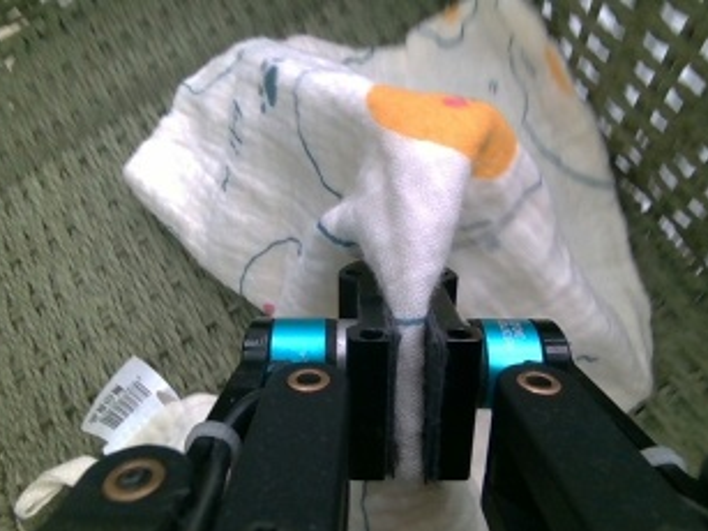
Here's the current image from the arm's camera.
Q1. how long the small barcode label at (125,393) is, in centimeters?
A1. 3.4

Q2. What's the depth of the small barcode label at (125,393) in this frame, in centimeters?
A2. 18.2

